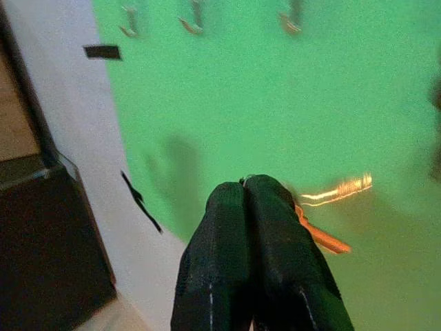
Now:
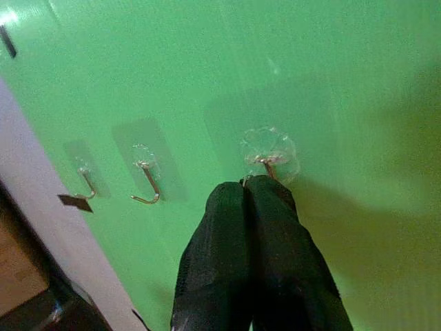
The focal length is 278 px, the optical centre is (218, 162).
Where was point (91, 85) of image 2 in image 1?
out of view
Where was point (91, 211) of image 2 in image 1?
[120, 58]
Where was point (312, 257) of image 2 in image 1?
on the gripper
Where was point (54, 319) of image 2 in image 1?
[42, 175]
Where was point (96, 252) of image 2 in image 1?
[105, 110]
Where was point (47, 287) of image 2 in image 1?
[37, 151]
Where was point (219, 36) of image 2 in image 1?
out of view
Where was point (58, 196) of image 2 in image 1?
[85, 48]
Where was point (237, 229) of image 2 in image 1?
on the gripper
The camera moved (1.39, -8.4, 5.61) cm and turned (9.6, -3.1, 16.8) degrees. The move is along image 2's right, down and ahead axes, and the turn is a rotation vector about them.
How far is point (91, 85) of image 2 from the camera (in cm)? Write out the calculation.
Match in image 1: out of view, so can't triangulate
Estimated depth ≈ 17.7 cm
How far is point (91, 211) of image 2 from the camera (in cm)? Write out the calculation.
Match in image 1: (120, 58)
Lens distortion: small
Corrected for the turn = (120, 58) rotated by (-9.6, 3.1, -16.8) degrees = (122, 137)
Shift in y = 137 − 211 = -74 px
Pixels from centre = 137 − 162 = -25 px
Depth = (focal length × move down − pixels from centre × move ahead) ÷ shift = (278 × (-8.4) − (-25) × 5.61) ÷ (-74) = (-2335.2 − (-140.25)) ÷ (-74) = -2194.95 ÷ (-74) = 29.7 cm
